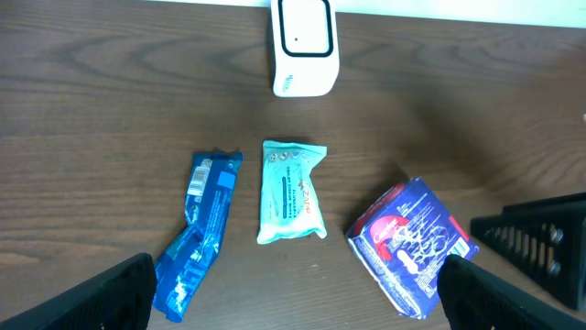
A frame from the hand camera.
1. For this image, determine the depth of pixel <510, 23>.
The depth is 0.627 m.
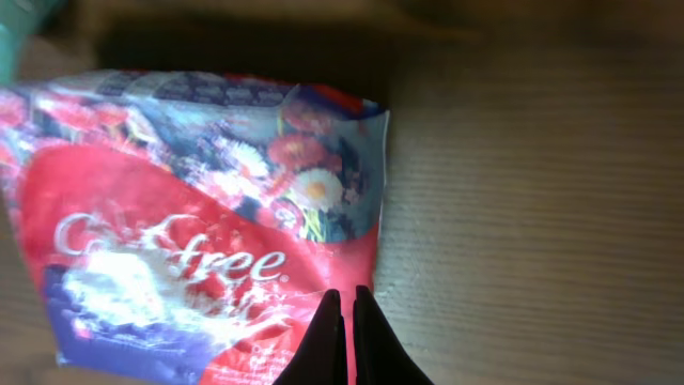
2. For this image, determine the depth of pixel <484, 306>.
The depth is 0.169 m.
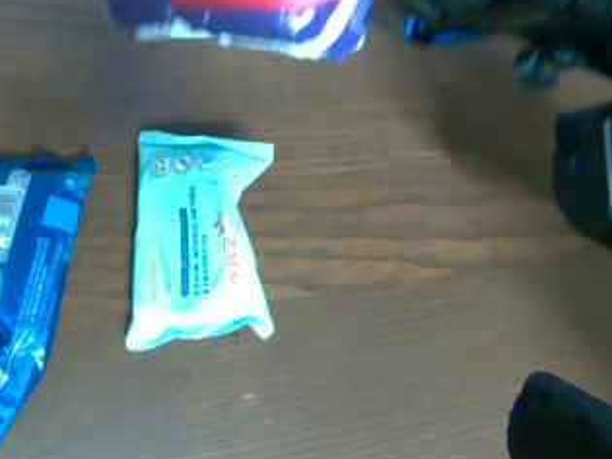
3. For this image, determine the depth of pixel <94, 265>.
The depth is 0.359 m.
